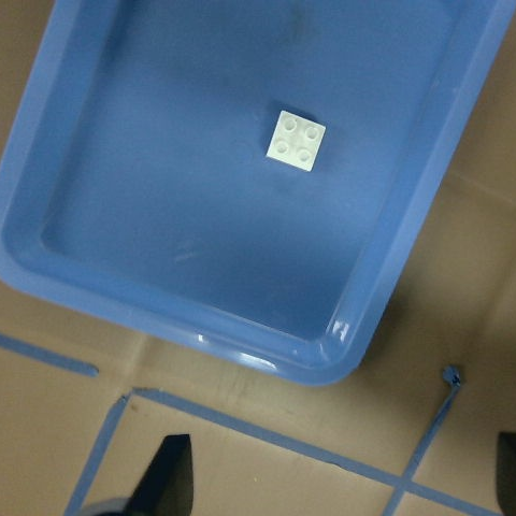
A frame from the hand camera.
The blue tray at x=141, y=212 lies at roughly 37 centimetres from the camera.
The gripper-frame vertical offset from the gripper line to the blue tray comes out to 7 centimetres up.
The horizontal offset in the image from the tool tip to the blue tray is 14 centimetres to the left.
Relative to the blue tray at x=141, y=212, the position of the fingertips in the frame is lower.
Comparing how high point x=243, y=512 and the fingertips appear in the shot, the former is lower.
